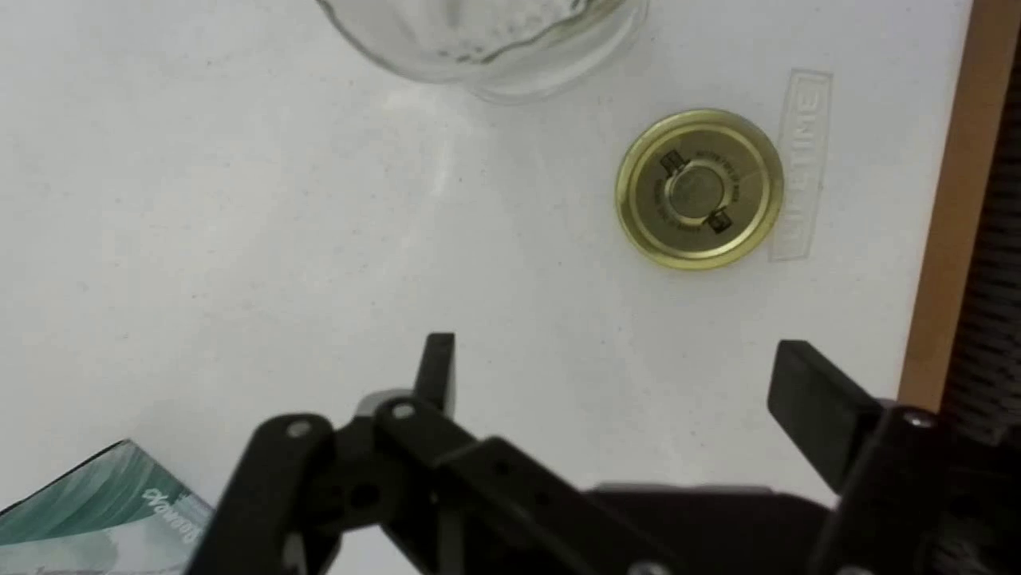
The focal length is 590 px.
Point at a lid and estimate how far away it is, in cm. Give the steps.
Position in the image: (699, 178)
Edge pixels: (616, 189), (782, 189)
Size in the image = 782 - 616 = 166 px
Physical size ≈ 6.6 cm
Depth = focal length · physical size / size in the image = 590 · 6.6 / 166 = 23.5 cm
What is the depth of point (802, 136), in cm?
23.6
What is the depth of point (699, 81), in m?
0.237
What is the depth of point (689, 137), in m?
0.240
